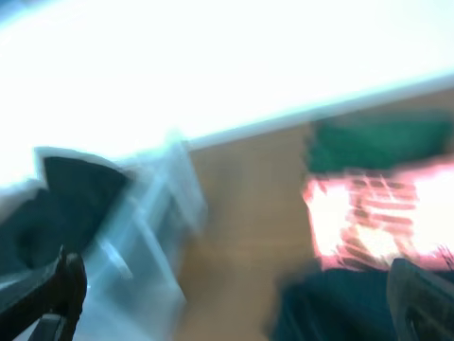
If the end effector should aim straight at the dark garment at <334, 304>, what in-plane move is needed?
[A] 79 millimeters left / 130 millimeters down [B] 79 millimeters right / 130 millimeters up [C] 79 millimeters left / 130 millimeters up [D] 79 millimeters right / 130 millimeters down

[D] 79 millimeters right / 130 millimeters down

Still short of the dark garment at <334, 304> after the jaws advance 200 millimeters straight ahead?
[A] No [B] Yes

[A] No

